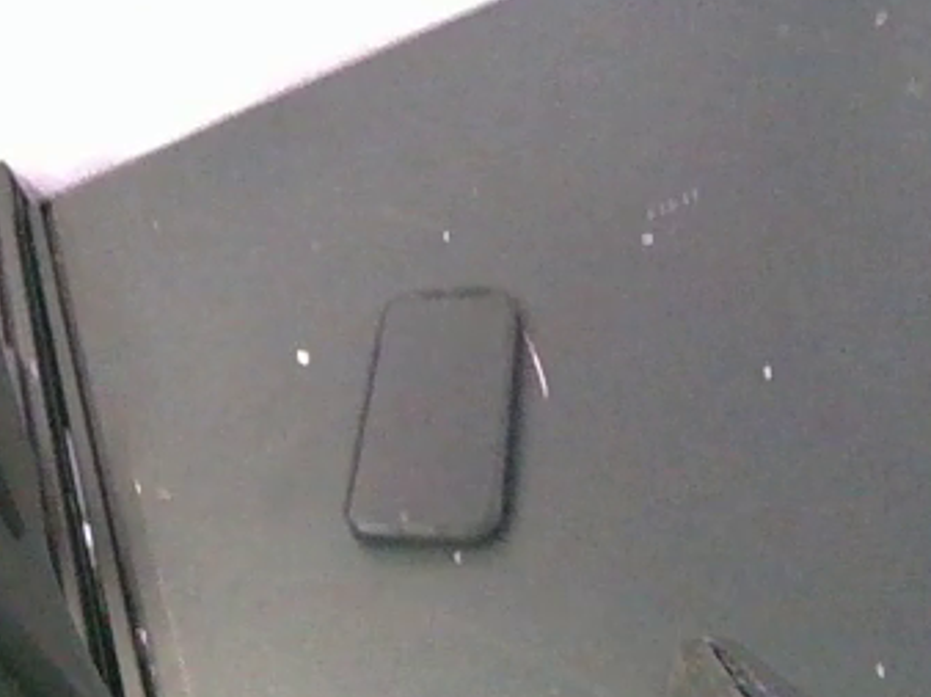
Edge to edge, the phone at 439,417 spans 7 cm.
